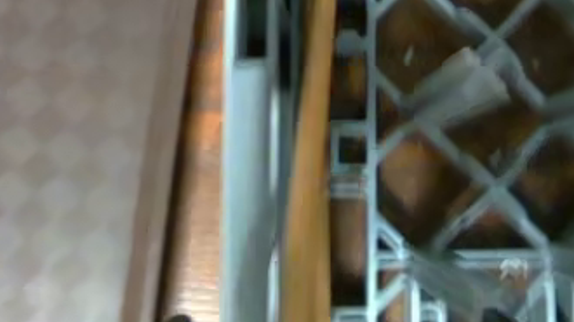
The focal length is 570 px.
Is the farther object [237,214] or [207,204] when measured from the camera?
[207,204]

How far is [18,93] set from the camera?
0.220m

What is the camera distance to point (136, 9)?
22.0 cm

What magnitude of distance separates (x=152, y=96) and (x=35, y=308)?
9.0 centimetres

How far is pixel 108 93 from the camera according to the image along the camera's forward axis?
0.219 metres

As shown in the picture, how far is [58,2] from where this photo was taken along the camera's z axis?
8.70 inches

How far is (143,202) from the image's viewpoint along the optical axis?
0.708ft

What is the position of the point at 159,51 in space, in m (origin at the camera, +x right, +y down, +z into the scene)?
(-0.048, -0.042, 0.219)

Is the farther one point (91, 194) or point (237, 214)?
point (91, 194)

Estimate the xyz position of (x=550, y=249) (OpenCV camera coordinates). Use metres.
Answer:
(0.097, 0.033, 0.201)

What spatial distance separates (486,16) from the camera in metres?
0.216

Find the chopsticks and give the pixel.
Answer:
(305,192)

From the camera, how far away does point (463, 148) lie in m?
0.213

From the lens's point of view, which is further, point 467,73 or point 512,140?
point 512,140

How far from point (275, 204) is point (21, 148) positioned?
0.135 m

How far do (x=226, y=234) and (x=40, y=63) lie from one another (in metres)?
0.140

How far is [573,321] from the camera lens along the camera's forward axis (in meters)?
0.198

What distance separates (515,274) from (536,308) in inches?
0.58
